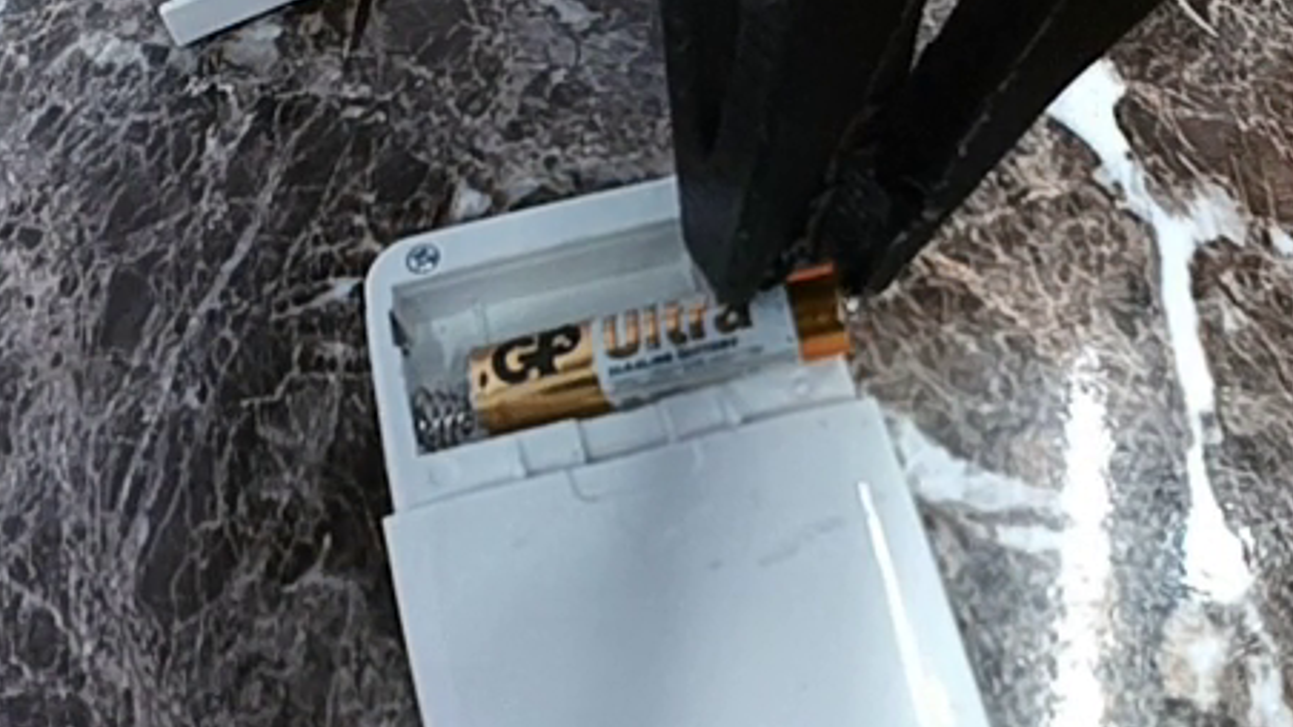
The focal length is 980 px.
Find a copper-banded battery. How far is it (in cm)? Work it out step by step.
Location: (625, 359)
Edges: (470, 396), (843, 305)
Apparent size = sqrt((843 - 470)^2 + (396 - 305)^2) = 384 px
Physical size: about 4.1 cm
Distance = focal length * physical size / apparent size = 980 * 4.1 / 384 = 10.5 cm
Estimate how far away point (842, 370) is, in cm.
10.5
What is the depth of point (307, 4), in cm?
14.0
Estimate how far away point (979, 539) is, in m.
0.117
